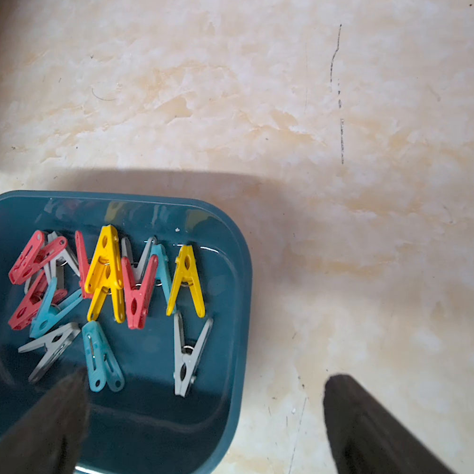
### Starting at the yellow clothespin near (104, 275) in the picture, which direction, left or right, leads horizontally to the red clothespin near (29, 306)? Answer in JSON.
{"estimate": "left"}

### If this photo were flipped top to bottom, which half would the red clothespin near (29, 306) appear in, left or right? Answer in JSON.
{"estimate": "left"}

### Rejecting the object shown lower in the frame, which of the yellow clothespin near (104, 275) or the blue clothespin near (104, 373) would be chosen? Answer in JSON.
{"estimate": "the yellow clothespin"}

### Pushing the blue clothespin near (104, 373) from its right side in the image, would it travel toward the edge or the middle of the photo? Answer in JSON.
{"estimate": "the edge"}

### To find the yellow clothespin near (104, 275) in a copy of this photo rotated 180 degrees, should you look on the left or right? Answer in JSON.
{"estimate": "right"}

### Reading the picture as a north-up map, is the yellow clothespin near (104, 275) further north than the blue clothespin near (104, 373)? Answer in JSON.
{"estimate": "yes"}

